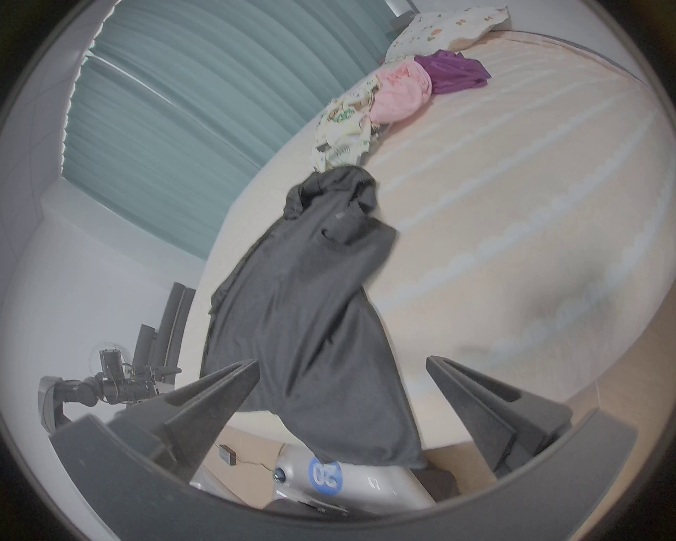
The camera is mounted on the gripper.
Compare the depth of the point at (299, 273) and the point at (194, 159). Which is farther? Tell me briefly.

The point at (194, 159) is more distant.

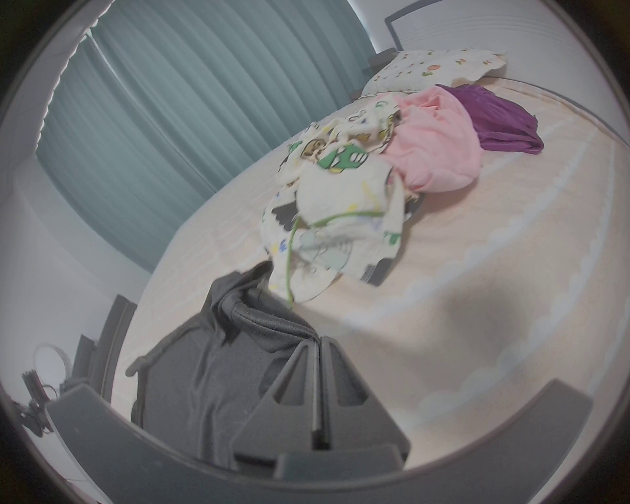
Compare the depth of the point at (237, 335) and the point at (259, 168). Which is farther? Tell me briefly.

The point at (259, 168) is more distant.

